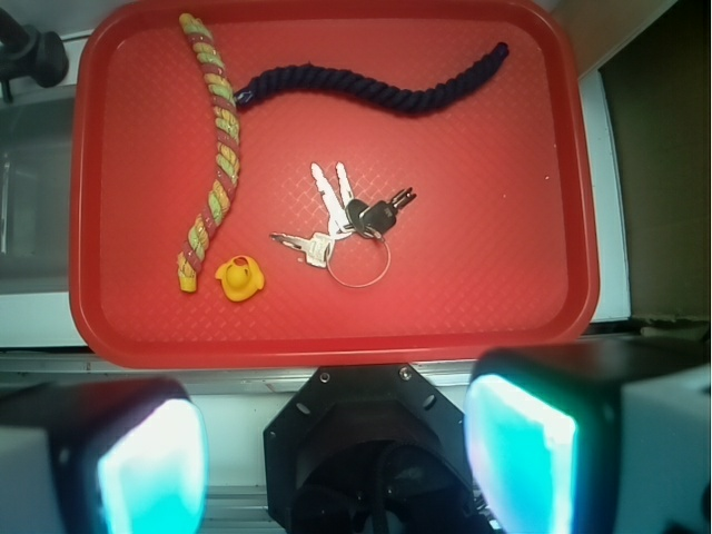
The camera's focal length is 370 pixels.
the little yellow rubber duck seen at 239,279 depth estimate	28.1 centimetres
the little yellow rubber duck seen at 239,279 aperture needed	3.3 centimetres
